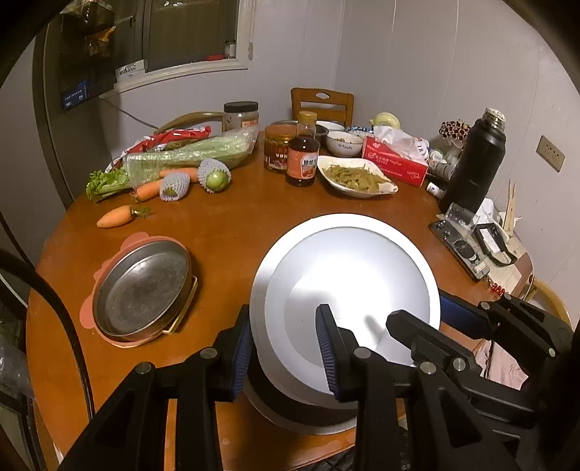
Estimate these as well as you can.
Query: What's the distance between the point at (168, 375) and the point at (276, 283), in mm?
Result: roughly 73 mm
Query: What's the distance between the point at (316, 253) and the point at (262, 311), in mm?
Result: roughly 51 mm
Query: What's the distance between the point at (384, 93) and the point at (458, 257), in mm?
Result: roughly 1048 mm
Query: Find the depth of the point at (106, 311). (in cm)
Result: Close to 19.4 cm.
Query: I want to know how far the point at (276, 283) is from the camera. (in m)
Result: It's roughly 0.120 m from the lens.
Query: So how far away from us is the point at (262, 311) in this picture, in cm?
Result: That's 10.7 cm.
